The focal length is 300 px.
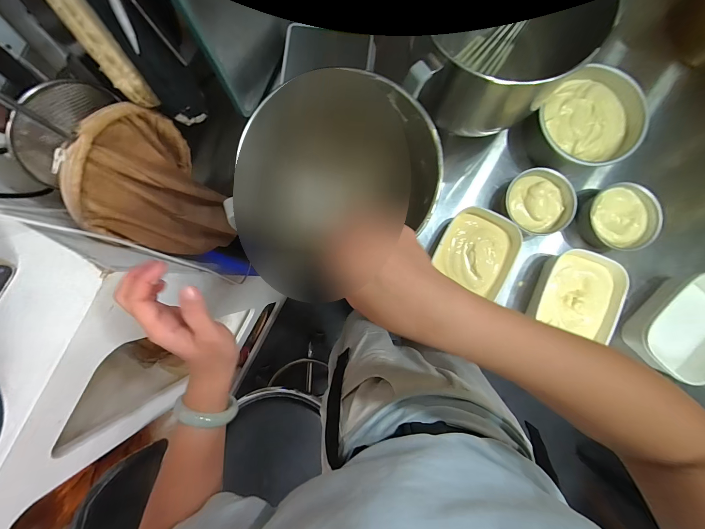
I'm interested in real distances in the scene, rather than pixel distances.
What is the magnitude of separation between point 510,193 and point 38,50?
69.5 centimetres

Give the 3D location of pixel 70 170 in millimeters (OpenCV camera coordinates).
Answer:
(-305, -102, 329)

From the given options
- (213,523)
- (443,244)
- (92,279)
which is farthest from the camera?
(443,244)

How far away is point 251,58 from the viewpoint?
488mm

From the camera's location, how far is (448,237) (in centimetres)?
50.7

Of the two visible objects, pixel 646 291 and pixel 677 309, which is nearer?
pixel 646 291

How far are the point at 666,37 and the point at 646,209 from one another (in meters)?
0.422

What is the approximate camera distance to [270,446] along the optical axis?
30.06 inches

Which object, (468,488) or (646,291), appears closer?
(468,488)

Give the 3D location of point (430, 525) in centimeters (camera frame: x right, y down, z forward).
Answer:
(5.4, 18.0, 20.9)

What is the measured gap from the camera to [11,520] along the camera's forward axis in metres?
0.378

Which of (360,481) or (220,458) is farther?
(220,458)

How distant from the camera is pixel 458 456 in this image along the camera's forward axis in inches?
11.20

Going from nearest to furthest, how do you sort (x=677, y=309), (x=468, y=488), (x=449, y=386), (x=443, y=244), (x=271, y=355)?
1. (x=468, y=488)
2. (x=449, y=386)
3. (x=443, y=244)
4. (x=677, y=309)
5. (x=271, y=355)

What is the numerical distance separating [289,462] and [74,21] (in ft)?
2.790

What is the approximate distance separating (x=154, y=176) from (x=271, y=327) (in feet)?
3.186

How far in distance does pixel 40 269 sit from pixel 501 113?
2.012 ft

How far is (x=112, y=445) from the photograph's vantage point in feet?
1.753

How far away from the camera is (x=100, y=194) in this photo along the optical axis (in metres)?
0.383

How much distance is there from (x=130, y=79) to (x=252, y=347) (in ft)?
3.571

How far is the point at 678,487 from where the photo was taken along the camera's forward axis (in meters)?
0.198

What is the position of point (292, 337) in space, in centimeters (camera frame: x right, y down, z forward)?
(-26.6, 32.3, 133.6)

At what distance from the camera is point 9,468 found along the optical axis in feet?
1.077
